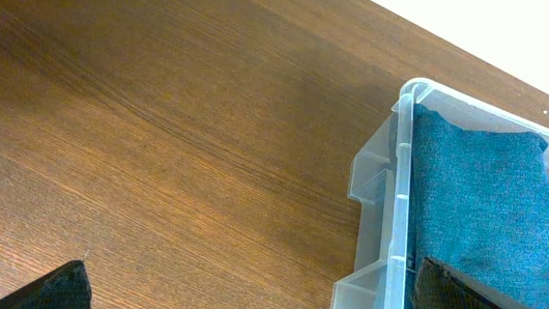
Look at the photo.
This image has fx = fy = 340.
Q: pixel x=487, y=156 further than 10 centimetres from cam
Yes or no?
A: yes
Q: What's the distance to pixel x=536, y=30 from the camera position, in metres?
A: Approximately 0.562 metres.
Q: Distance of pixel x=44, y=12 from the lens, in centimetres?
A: Close to 40.6 centimetres.
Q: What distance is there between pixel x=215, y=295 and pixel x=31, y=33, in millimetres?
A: ~374 millimetres
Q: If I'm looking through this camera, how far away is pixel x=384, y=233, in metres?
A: It's about 0.274 metres away.
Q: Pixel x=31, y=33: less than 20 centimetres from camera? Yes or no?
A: no
